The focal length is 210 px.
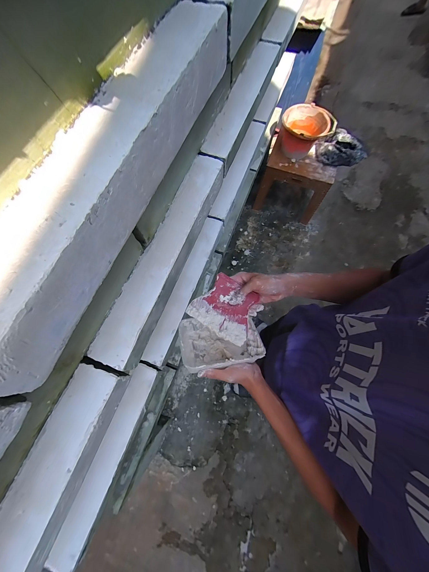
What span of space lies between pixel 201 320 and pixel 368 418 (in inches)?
10.85

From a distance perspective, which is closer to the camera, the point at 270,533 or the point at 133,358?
the point at 133,358

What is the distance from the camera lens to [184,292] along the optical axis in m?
0.770

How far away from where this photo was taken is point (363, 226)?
5.481 ft

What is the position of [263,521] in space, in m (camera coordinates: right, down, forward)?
(0.274, 1.321, 1.156)

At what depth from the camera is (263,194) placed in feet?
5.273

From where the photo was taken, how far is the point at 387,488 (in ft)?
0.715

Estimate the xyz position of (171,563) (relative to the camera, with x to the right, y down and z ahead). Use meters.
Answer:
(-0.235, 1.506, 1.120)

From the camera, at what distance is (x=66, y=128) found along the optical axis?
0.242 metres

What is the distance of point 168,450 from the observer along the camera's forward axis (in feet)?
4.126

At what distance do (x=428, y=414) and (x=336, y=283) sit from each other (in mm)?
262

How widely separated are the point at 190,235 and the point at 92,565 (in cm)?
184.2

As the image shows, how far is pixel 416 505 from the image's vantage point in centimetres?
18.8

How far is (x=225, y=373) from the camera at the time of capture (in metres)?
0.399

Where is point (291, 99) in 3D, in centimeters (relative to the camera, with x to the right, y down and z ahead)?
(63.9, -155.2, 171.9)

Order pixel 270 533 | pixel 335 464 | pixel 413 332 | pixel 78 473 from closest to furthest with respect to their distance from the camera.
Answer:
pixel 413 332 → pixel 335 464 → pixel 78 473 → pixel 270 533

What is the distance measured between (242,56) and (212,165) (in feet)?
1.300

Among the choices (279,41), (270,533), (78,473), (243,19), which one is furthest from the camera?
(270,533)

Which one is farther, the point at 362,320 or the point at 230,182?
the point at 230,182

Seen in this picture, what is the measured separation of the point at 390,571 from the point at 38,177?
0.526 meters

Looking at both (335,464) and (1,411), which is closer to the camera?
(1,411)

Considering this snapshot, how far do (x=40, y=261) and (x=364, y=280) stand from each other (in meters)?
0.497

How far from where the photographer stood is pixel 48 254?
0.194 meters
